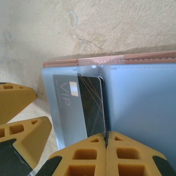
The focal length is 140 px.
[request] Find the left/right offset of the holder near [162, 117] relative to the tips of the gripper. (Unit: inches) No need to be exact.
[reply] right: 1
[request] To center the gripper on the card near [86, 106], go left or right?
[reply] left
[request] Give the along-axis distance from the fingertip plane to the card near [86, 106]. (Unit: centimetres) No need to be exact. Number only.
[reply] 2
